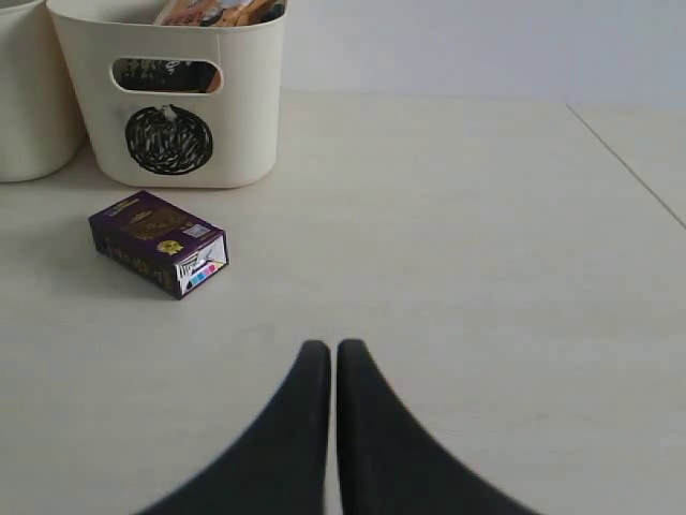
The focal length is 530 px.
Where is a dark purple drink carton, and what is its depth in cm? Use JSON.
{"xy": [157, 241], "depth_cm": 36.4}
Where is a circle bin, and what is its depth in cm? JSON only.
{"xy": [248, 117], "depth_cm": 43.3}
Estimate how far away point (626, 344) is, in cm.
36.2
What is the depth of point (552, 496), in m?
0.28
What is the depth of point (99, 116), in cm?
42.1
